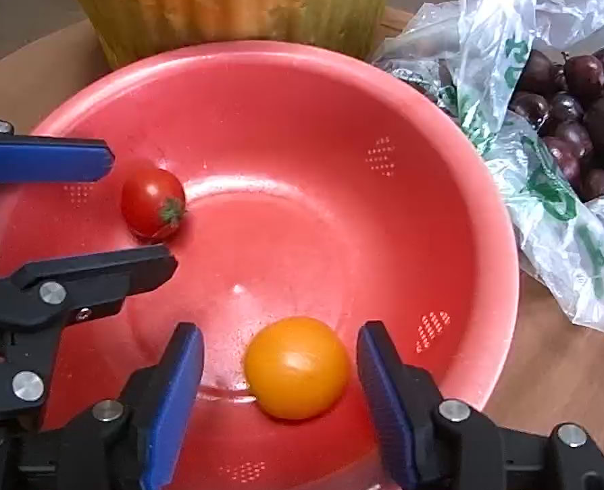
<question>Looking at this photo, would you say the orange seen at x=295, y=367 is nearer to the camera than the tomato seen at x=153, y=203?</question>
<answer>yes</answer>
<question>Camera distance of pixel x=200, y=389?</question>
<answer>That's 15.1 cm.</answer>
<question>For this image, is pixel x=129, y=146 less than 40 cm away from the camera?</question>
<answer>yes</answer>
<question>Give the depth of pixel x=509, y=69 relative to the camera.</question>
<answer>About 15.3 cm.</answer>
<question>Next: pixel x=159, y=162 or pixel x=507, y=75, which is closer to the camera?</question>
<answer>The closer one is pixel x=507, y=75.</answer>
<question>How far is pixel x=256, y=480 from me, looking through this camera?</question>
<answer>It's about 10.5 cm away.</answer>
